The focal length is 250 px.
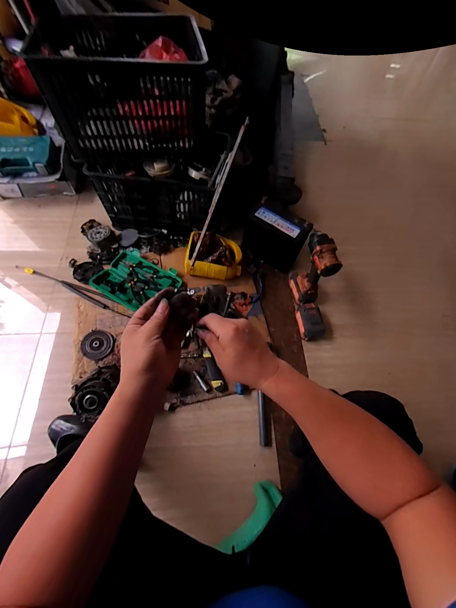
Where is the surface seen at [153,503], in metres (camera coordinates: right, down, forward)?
(-0.221, 0.589, 0.726)

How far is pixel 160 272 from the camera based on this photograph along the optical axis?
101.6 cm

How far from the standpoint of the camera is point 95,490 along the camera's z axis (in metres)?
0.270

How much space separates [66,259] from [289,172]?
112.1 centimetres

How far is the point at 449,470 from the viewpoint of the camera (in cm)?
78.9

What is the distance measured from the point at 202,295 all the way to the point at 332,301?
21.72 inches

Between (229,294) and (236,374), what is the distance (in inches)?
26.78

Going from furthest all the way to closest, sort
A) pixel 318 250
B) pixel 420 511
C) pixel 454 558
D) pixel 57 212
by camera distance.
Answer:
pixel 57 212, pixel 318 250, pixel 420 511, pixel 454 558

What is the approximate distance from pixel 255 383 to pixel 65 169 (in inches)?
53.40

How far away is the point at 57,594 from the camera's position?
23.1cm

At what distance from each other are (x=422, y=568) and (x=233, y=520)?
649 mm

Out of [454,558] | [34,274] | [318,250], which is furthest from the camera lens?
[34,274]

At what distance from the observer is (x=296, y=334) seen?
958 millimetres

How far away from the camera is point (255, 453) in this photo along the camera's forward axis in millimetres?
787

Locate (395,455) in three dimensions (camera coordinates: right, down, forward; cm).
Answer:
(19.7, 17.8, 28.9)

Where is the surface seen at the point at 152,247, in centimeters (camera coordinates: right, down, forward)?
(-32.1, -24.2, 105.2)

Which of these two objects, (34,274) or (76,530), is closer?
(76,530)

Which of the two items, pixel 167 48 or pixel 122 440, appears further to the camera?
pixel 167 48

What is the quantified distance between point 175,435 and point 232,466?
0.204 meters

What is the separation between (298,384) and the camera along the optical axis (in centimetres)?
31.8

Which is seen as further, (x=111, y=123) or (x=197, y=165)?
(x=197, y=165)

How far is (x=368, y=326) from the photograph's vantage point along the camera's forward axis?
969mm

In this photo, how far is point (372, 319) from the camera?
972 mm
